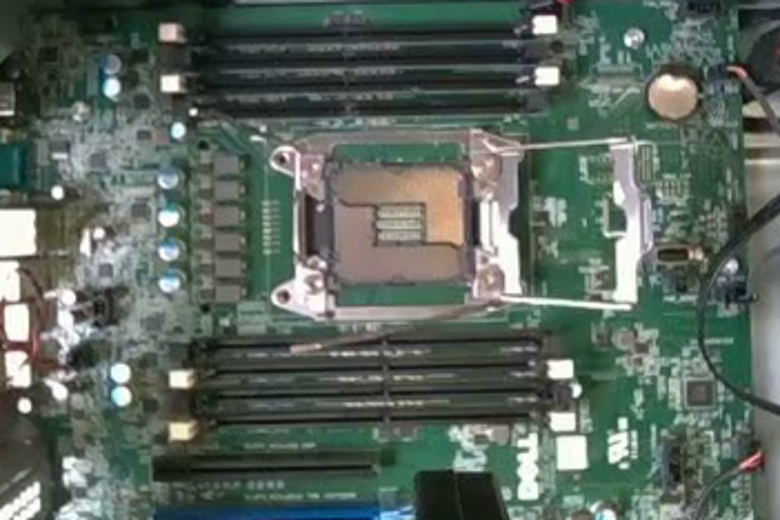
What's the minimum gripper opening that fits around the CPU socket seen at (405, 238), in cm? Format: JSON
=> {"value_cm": 8.7}
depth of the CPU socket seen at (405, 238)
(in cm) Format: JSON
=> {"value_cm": 35.7}
